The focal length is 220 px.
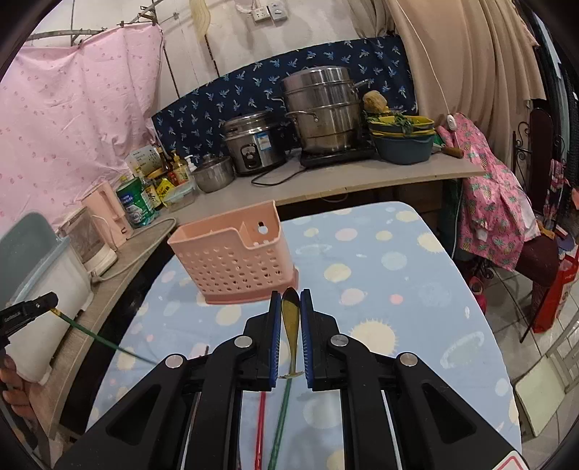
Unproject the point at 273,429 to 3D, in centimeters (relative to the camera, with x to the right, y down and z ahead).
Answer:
(-2.0, 21.4, 19.1)

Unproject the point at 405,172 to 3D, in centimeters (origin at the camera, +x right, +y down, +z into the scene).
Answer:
(34.2, -21.1, 58.7)

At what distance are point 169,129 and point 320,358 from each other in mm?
1407

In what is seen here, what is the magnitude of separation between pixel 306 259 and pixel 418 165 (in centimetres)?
50.9

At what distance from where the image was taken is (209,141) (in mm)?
1114

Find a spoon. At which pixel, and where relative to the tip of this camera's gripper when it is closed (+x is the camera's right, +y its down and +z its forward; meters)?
(291,318), offset (-0.001, 0.006, -0.009)

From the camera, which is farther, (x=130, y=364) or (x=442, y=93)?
(x=442, y=93)

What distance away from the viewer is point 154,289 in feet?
1.602

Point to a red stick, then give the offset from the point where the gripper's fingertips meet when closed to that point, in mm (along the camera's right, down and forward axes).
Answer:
(260, 423), offset (-38, 176, 69)

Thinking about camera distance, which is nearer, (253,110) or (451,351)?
(451,351)

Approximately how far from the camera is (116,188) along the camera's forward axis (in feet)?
2.656

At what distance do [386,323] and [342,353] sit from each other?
241 millimetres

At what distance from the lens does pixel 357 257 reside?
394mm

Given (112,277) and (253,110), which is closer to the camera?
(112,277)

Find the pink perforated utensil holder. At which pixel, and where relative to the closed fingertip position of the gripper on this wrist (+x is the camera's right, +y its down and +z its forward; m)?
(232, 257), offset (-0.089, -0.015, 0.200)

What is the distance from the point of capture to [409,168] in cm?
60.6

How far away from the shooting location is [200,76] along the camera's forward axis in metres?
0.944

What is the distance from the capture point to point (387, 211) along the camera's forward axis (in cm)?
49.2

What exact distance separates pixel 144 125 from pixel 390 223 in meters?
1.302

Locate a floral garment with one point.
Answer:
(496, 210)

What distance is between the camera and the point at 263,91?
36.02 inches
